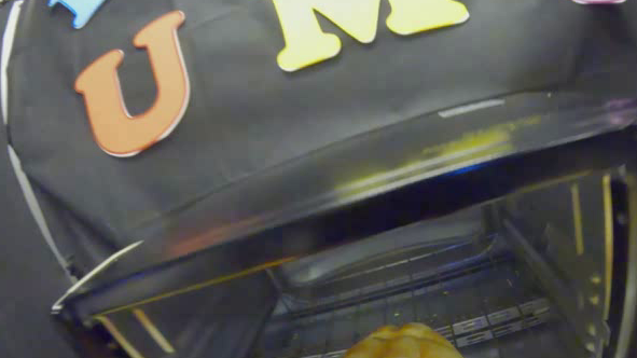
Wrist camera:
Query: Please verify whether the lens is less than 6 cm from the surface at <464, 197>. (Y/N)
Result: N
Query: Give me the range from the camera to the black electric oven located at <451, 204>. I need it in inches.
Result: I'd say 3.7 in.
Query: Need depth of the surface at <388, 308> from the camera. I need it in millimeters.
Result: It's 291 mm away.
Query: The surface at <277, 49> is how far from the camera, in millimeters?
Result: That's 600 mm.
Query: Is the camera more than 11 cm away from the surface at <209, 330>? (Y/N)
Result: Y
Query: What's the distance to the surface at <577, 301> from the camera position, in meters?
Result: About 0.142 m from the camera.
